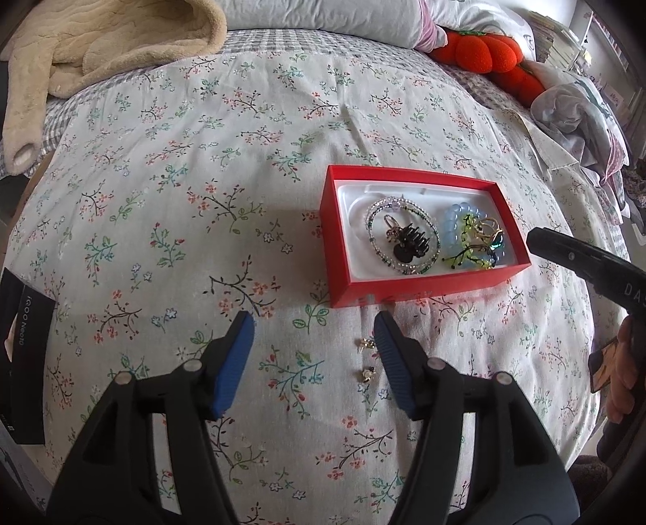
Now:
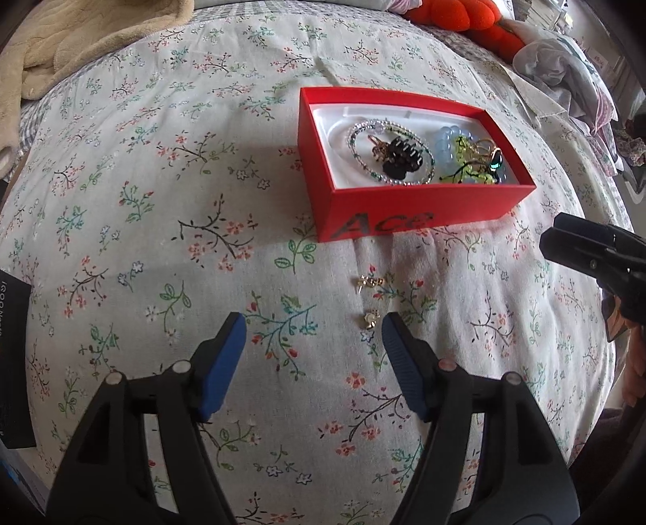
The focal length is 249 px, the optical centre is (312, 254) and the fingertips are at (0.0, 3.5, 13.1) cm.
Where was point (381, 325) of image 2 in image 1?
[376, 379]
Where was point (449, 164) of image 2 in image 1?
[454, 245]
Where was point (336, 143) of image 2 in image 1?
[355, 222]
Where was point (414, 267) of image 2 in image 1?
[410, 333]
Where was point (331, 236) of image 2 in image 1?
[343, 305]
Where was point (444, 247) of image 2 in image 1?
[438, 317]
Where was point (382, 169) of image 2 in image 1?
[392, 251]
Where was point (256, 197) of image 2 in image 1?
[279, 260]
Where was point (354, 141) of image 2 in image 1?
[371, 224]
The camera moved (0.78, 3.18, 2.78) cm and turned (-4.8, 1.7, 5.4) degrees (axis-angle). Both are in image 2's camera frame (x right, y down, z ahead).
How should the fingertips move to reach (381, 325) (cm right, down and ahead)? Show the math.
Match in image 1: (376, 379)
Lens distortion: too large to triangulate
Estimated depth: about 14.9 cm
Right of the camera: about 4.4 cm
Down from the camera: about 4.5 cm
Offset = (right, down, depth) - fingertips = (4.4, 4.5, 14.9) - (0.0, 3.5, 13.1) = (4.4, 1.0, 1.8) cm
Between the fingers? maybe
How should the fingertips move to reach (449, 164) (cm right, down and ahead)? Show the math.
Match in image 1: (454, 245)
Lens distortion: too large to triangulate
Estimated depth: about 14.7 cm
Right of the camera: about 9.7 cm
Down from the camera: about -6.3 cm
Offset = (right, down, depth) - fingertips = (9.7, -6.3, 14.7) - (0.0, 3.5, 13.1) = (9.7, -9.8, 1.6) cm
Between the fingers? no
